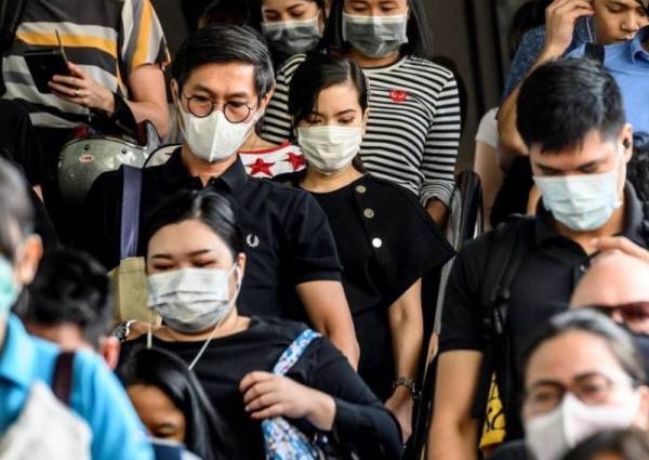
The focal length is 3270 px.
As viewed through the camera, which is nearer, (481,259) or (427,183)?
(481,259)

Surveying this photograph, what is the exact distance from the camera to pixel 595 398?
23.0ft

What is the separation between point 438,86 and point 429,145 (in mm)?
235

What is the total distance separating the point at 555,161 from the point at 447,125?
315 cm

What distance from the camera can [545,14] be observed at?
11.3m

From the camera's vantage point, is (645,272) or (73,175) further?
(73,175)

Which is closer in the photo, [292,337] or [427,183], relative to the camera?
[292,337]

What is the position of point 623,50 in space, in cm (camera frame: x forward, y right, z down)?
(1040, 95, -57)

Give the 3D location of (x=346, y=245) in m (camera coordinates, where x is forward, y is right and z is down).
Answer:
(10.17, 0.07, 0.05)

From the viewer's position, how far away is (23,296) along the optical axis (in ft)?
28.2

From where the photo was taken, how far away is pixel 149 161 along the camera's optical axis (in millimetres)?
10412

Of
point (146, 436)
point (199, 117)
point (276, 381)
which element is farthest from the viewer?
point (199, 117)

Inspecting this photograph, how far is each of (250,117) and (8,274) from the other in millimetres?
3660

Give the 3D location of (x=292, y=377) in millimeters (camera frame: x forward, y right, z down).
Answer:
(8374, -82, 377)

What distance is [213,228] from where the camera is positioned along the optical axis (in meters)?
8.64

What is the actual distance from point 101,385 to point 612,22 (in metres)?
4.64

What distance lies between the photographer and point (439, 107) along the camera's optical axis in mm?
11485

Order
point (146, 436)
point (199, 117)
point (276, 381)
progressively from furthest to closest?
1. point (199, 117)
2. point (276, 381)
3. point (146, 436)

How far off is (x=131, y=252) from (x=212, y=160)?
0.47 m

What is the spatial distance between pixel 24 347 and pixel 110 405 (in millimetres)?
213

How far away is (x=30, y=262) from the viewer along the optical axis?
6.40 m

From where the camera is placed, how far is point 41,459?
5.95 m

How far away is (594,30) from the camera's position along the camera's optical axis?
35.8 feet
